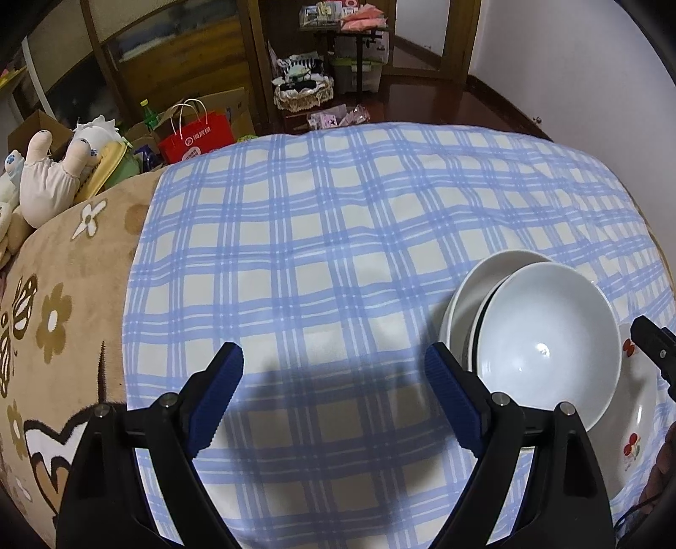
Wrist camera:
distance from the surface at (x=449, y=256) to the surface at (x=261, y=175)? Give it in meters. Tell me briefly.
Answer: The real-world distance between the surface at (x=449, y=256) and the surface at (x=261, y=175) is approximately 0.217 metres.
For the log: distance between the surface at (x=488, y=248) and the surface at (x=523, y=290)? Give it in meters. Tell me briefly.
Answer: The distance separating the surface at (x=488, y=248) and the surface at (x=523, y=290) is roughly 0.086 metres.
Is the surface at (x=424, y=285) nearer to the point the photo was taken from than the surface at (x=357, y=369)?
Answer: No
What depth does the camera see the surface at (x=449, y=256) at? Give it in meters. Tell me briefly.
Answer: From where the picture was taken, the surface at (x=449, y=256) is about 0.211 metres away.
